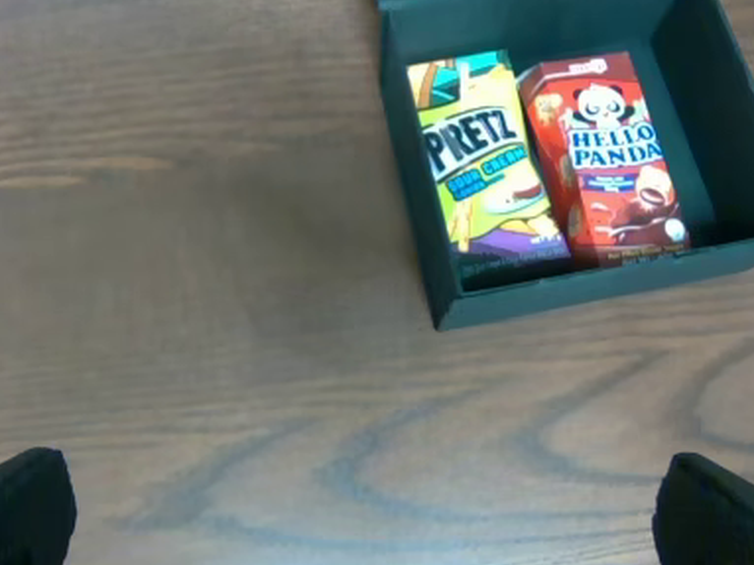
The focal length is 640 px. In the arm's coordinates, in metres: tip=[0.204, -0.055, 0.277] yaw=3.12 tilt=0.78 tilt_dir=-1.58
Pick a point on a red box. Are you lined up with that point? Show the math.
Red box: at (611, 188)
Going straight down, the gripper lands at: (358, 478)
Error right in the picture: about 0.144 m
Error up in the picture: about 0.160 m
Picture right, in the arm's axes = (cos(yaw), sin(yaw)) = (cos(3.12), sin(3.12)) = (-1.000, 0.022)
Picture up, in the arm's axes = (-sin(yaw), cos(yaw)) = (-0.022, -1.000)
Move = error right * picture right + error up * picture up = 0.144 * (-1.000, 0.022) + 0.160 * (-0.022, -1.000) = (-0.148, -0.157) m
Goal = tip + move = (0.204, -0.055) + (-0.148, -0.157) = (0.056, -0.212) m
Distance to move = sqrt((-0.148)^2 + (-0.157)^2) = 0.216 m
Lined up (within 0.02 m)? 0.216 >= 0.02, so no
